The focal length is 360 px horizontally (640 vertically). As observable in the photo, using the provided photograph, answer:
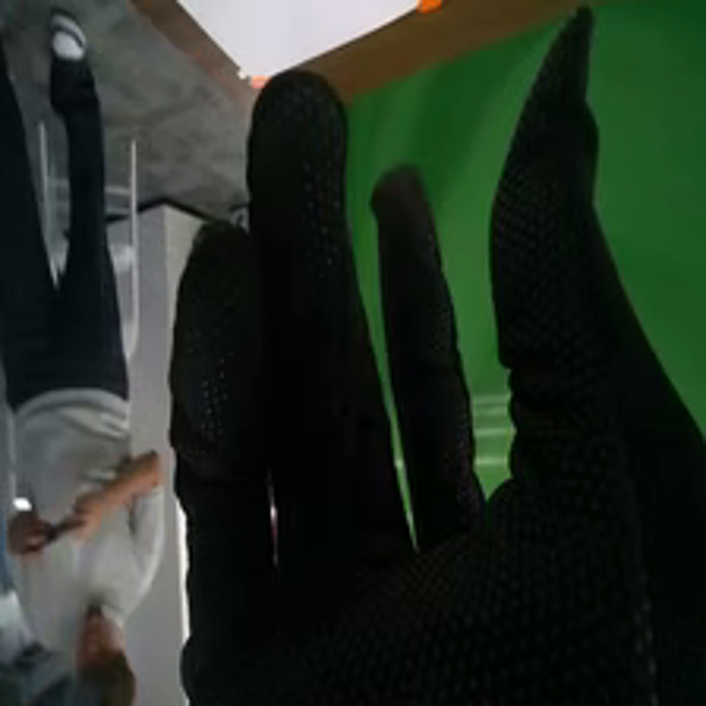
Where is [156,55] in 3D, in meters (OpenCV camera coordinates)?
(-0.872, -0.723, 1.535)

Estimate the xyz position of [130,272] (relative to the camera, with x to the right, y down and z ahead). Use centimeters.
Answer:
(-148.0, -28.8, 231.9)

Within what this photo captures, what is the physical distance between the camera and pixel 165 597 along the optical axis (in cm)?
278.3

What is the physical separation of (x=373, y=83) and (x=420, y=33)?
57mm

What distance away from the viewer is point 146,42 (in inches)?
58.08

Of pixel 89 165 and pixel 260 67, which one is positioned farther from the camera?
pixel 89 165

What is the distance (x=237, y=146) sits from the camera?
2204mm

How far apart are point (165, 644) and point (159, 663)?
11.0 cm

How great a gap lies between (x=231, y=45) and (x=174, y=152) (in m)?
2.24

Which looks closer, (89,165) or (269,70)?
(269,70)

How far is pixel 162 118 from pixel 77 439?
105.3cm

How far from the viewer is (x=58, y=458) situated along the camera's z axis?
1288 millimetres

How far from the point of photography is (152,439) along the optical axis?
108.17 inches

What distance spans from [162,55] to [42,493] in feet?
3.57

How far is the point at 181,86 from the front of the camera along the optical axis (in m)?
1.71

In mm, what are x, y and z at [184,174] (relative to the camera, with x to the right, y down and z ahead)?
(-1188, -683, 2445)

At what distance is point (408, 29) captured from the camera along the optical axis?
0.949ft

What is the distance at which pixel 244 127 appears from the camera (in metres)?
2.05

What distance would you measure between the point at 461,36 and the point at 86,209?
62.28 inches

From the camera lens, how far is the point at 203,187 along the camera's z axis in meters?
2.62
